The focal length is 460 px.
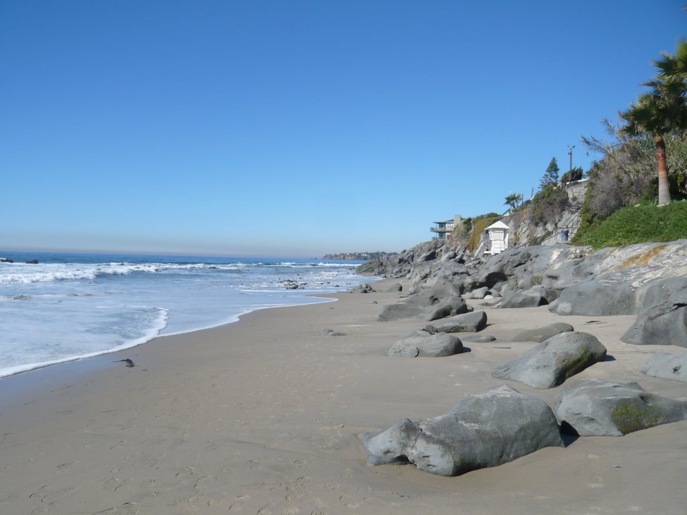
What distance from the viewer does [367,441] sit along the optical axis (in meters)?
4.25

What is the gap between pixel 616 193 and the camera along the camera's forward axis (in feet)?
83.0

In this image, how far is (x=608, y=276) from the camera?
11242mm

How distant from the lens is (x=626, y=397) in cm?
430

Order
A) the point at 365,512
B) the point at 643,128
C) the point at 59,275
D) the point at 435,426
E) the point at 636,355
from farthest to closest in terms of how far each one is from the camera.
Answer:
the point at 59,275 → the point at 643,128 → the point at 636,355 → the point at 435,426 → the point at 365,512

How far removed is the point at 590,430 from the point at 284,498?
2.84 m

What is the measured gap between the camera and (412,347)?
8.35 meters

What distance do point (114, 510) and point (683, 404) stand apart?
4987mm

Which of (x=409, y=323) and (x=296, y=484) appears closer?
(x=296, y=484)

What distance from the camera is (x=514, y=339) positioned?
8.90 meters

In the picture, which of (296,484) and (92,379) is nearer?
(296,484)

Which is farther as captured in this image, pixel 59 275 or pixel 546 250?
pixel 59 275

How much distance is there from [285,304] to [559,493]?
1796 centimetres

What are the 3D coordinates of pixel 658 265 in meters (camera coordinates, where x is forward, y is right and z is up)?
(11.20, 7.64, -0.20)

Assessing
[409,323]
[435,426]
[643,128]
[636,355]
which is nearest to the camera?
[435,426]

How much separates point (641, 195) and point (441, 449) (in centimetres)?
2689

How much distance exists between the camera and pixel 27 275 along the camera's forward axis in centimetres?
3581

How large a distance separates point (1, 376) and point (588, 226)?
26.0m

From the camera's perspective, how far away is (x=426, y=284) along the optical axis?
2442cm

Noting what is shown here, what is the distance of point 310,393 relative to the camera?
246 inches

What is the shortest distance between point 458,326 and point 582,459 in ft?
22.0

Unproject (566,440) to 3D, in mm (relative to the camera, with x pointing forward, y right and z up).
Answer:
(4211, 2034, -1667)

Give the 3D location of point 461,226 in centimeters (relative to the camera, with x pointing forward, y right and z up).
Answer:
(7056, 1799, 477)
